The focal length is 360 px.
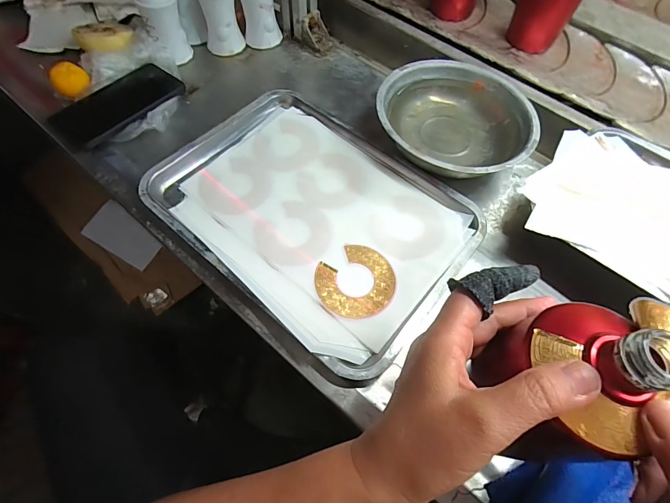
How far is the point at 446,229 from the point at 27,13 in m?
0.73

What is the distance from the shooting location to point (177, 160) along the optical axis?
434 millimetres

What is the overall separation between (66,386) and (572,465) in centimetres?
123.3

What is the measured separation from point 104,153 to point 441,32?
0.52 meters

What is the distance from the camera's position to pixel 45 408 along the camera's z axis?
0.97m

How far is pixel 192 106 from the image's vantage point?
50.6 cm

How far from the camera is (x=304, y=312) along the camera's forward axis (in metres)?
0.35

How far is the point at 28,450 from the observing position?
3.029 feet

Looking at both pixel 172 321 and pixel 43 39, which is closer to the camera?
pixel 43 39

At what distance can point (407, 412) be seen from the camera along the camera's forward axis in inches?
7.34

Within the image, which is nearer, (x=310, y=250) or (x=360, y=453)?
(x=360, y=453)

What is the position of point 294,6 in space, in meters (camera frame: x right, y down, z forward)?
(-0.063, -0.377, 0.550)

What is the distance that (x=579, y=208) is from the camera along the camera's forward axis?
387mm

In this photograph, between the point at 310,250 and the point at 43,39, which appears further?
the point at 43,39

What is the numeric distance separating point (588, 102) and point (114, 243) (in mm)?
1076

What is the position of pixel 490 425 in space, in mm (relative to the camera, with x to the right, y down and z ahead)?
(71, 79, 163)

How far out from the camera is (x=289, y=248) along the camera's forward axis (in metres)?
0.39

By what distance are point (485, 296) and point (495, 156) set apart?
0.32 m

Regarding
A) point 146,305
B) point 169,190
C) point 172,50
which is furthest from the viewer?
point 146,305

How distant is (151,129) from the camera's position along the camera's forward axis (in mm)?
464

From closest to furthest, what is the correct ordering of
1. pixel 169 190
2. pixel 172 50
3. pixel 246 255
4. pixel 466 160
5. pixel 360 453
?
1. pixel 360 453
2. pixel 246 255
3. pixel 169 190
4. pixel 466 160
5. pixel 172 50

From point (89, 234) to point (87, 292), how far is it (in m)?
0.33

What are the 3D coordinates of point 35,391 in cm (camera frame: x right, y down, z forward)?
(-79.0, 36.8, 94.3)
